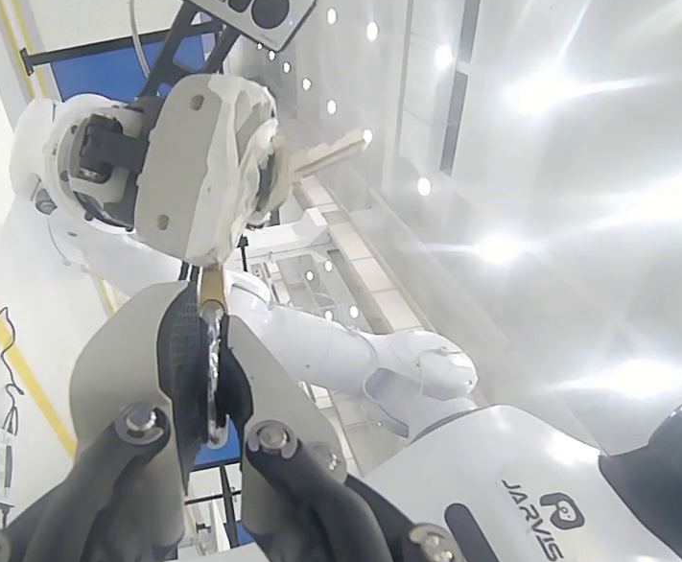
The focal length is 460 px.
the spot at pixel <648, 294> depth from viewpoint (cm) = 389
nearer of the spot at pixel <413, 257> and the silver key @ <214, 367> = silver key @ <214, 367>
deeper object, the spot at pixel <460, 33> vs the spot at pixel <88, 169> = spot at pixel <460, 33>
